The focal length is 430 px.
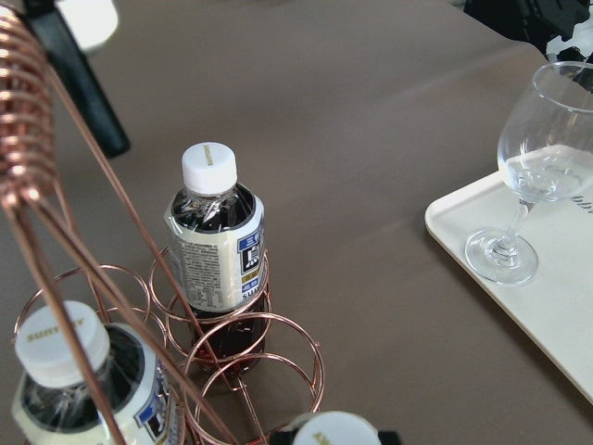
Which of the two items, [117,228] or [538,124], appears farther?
[117,228]

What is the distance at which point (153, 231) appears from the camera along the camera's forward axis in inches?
19.44

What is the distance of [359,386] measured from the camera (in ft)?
1.190

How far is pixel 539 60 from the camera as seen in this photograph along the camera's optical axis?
2.155 ft

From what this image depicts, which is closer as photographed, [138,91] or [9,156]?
[9,156]

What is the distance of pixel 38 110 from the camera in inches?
3.72

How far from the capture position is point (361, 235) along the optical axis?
0.466 m

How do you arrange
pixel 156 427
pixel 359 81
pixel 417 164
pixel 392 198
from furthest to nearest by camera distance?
pixel 359 81 > pixel 417 164 > pixel 392 198 > pixel 156 427

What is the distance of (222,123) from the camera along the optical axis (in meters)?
0.617

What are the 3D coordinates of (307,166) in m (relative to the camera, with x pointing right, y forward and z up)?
(0.012, 0.545, 0.070)

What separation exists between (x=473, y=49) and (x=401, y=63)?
123 mm

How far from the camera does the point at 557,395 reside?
0.345 m

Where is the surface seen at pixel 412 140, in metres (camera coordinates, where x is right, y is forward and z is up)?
(0.151, 0.561, 0.106)

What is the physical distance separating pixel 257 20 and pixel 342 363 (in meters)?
0.688

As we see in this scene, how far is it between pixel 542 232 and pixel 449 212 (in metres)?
0.095

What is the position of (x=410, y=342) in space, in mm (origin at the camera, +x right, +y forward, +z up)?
(101, 383, -109)

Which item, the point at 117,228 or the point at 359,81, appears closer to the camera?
the point at 117,228

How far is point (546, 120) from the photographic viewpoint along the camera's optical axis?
0.935ft

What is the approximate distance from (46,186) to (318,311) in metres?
0.340

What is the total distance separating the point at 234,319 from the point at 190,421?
6.9cm

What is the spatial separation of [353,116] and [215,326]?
0.404 metres

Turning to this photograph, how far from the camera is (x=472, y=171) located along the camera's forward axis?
51.6 cm

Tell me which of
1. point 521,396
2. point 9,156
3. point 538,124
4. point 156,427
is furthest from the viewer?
point 521,396
